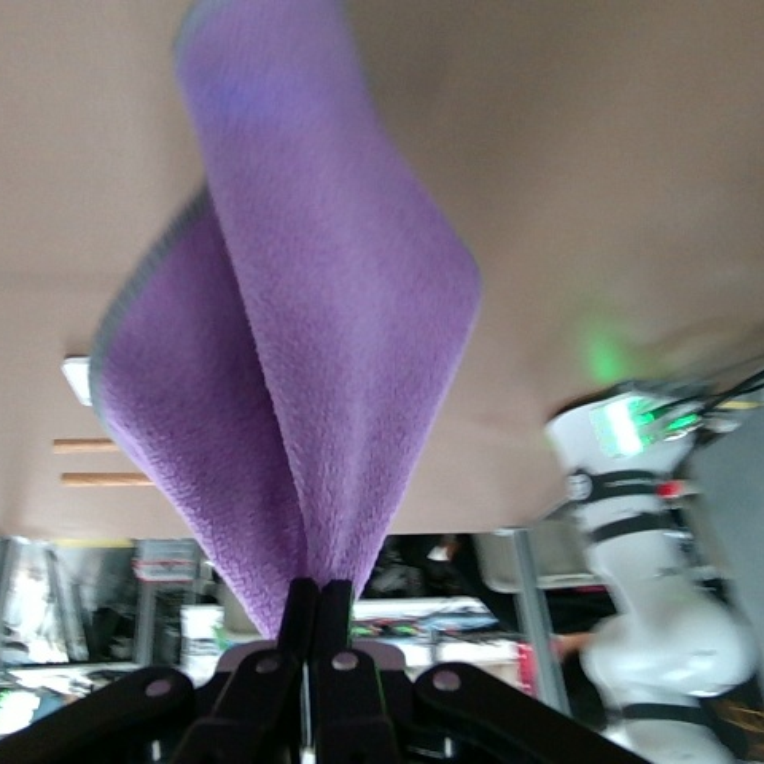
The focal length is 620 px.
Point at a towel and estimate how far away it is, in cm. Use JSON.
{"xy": [304, 366], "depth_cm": 18.4}
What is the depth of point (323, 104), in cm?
24.9
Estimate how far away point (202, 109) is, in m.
0.230
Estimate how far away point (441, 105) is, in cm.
46.2
